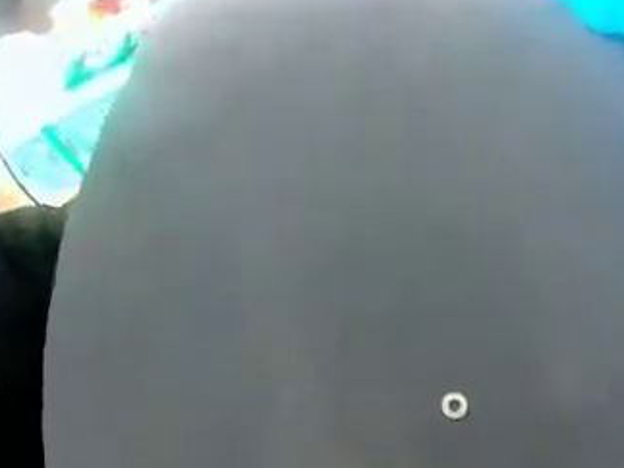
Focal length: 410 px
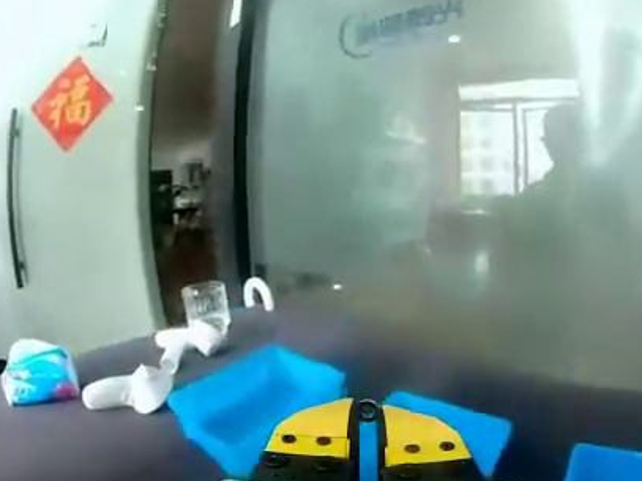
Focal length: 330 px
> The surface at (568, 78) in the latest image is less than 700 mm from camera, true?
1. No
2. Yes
2. Yes
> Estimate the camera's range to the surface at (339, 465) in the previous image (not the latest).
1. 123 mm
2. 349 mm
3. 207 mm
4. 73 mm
1. 123 mm
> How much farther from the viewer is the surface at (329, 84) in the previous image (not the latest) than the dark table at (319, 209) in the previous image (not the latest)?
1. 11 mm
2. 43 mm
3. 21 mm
2. 43 mm
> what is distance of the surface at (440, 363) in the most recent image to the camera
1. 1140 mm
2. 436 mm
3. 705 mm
2. 436 mm
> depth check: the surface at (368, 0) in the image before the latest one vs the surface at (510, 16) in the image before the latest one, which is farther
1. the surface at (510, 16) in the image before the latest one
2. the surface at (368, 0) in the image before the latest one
2. the surface at (368, 0) in the image before the latest one
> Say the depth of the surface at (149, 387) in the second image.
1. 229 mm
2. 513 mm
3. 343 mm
3. 343 mm
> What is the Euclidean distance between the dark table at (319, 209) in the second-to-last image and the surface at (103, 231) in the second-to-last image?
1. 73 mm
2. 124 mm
2. 124 mm
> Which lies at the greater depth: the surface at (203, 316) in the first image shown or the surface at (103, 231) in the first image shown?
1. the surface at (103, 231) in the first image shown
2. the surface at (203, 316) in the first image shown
1. the surface at (103, 231) in the first image shown
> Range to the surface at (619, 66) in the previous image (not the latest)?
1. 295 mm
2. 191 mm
2. 191 mm
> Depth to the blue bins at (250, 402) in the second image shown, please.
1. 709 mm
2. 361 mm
2. 361 mm
